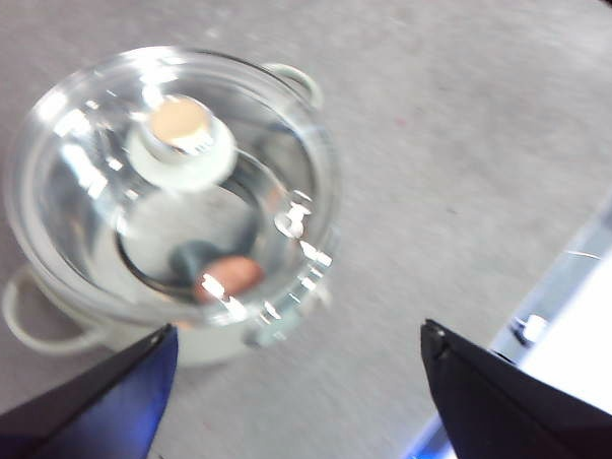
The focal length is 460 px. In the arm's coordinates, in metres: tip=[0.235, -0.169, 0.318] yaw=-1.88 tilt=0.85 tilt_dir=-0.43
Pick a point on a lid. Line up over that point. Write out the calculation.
Lid: at (172, 180)
Spot straight below the gripper: (256, 438)
Gap right in the picture ≈ -0.069 m
Gap up in the picture ≈ 0.144 m
Picture right, in the arm's axes = (cos(yaw), sin(yaw)) = (cos(-1.88), sin(-1.88)) = (-0.304, -0.953)
Picture up, in the arm's axes = (-sin(yaw), cos(yaw)) = (0.953, -0.304)
Move = gap right × picture right + gap up × picture up = -0.069 × (-0.304, -0.953) + 0.144 × (0.953, -0.304) = (0.158, 0.022) m
Target = tip + move = (0.235, -0.169) + (0.158, 0.022) = (0.393, -0.147) m
Distance to move = √(0.158² + 0.022²) = 0.160 m
Lined up already (within 0.02 m)? 0.160 ≥ 0.02, so no
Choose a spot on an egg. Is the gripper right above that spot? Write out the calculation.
Egg: at (229, 274)
Spot straight below the gripper: (256, 438)
Gap right in the picture ≈ -0.030 m
Gap up in the picture ≈ 0.120 m
Picture right, in the arm's axes = (cos(yaw), sin(yaw)) = (cos(-1.88), sin(-1.88)) = (-0.304, -0.953)
Picture up, in the arm's axes = (-sin(yaw), cos(yaw)) = (0.953, -0.304)
Move = gap right × picture right + gap up × picture up = -0.030 × (-0.304, -0.953) + 0.120 × (0.953, -0.304) = (0.123, -0.008) m
Target = tip + move = (0.235, -0.169) + (0.123, -0.008) = (0.358, -0.177) m
Distance to move = √(0.123² + (-0.008)²) = 0.123 m
Lined up (within 0.02 m)? 0.123 ≥ 0.02, so no
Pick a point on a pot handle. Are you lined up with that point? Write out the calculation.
Pot handle: at (22, 278)
Spot straight below the gripper: (256, 438)
Gap right in the picture ≈ -0.167 m
Gap up in the picture ≈ 0.089 m
Picture right, in the arm's axes = (cos(yaw), sin(yaw)) = (cos(-1.88), sin(-1.88)) = (-0.304, -0.953)
Picture up, in the arm's axes = (-sin(yaw), cos(yaw)) = (0.953, -0.304)
Move = gap right × picture right + gap up × picture up = -0.167 × (-0.304, -0.953) + 0.089 × (0.953, -0.304) = (0.136, 0.132) m
Target = tip + move = (0.235, -0.169) + (0.136, 0.132) = (0.371, -0.037) m
Distance to move = √(0.136² + 0.132²) = 0.190 m
Lined up (within 0.02 m)? 0.190 ≥ 0.02, so no
